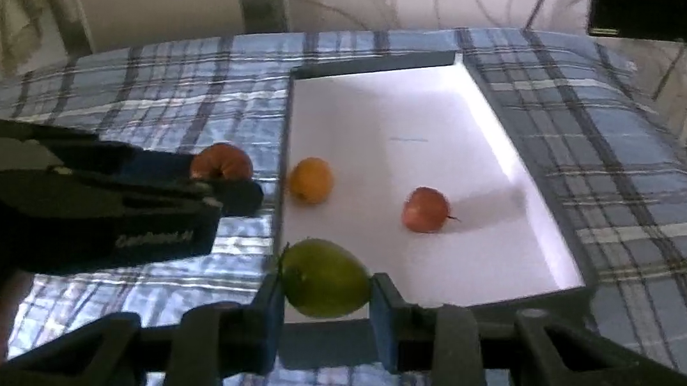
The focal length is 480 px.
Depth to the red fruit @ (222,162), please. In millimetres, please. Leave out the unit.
240
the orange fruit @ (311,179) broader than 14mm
Yep
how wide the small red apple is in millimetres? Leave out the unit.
33
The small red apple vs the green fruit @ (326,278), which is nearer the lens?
green fruit
